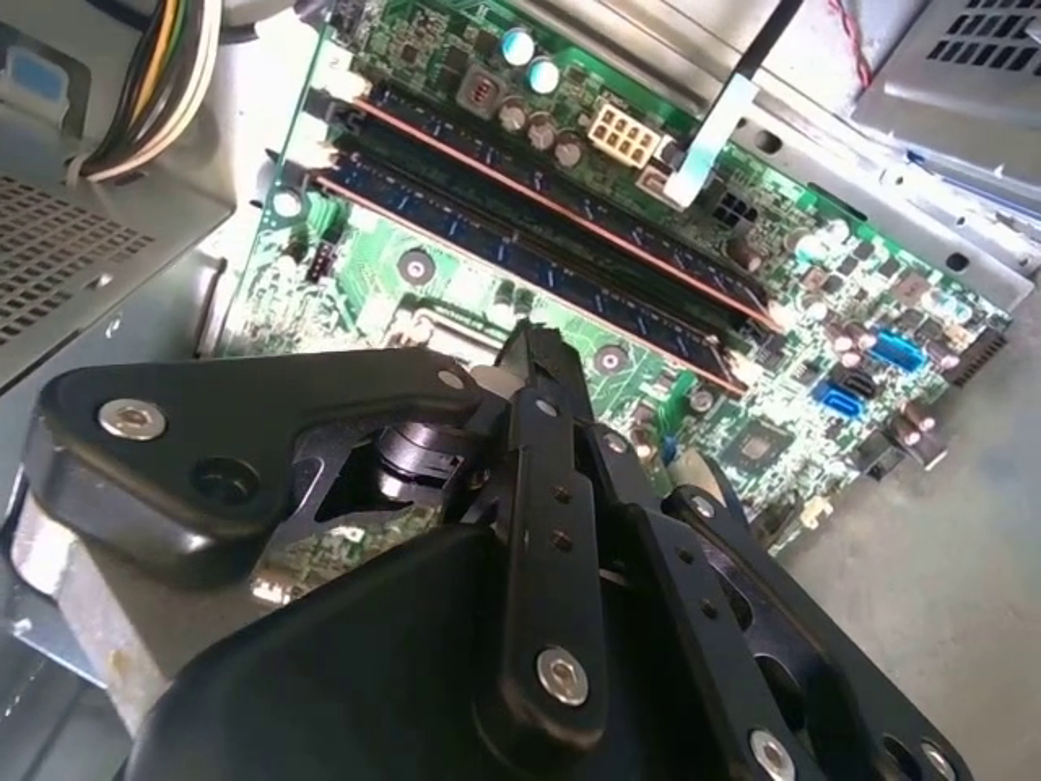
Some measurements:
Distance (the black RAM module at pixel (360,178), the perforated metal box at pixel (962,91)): 154 mm.
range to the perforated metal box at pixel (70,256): 149 mm.
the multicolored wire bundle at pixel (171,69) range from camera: 175 mm.
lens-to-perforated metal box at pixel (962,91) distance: 157 mm.
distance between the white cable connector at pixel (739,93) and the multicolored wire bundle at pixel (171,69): 155 mm.
